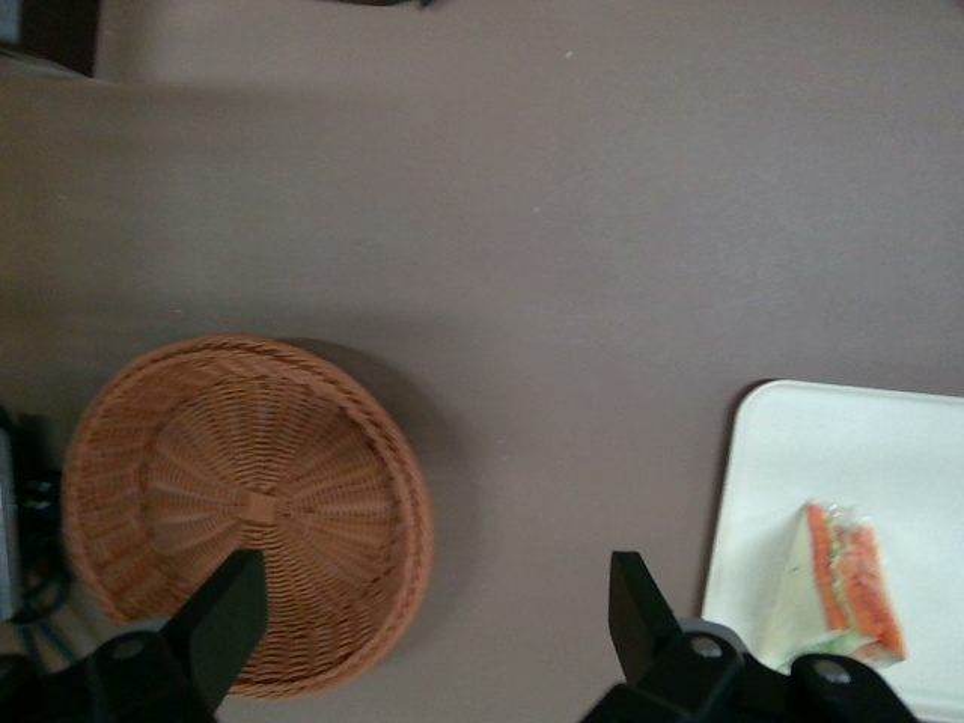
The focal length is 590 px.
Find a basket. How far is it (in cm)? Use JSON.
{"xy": [222, 445], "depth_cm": 47.6}
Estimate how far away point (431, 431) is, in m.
0.476
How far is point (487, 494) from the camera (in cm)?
48.0
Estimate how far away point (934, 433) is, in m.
0.442
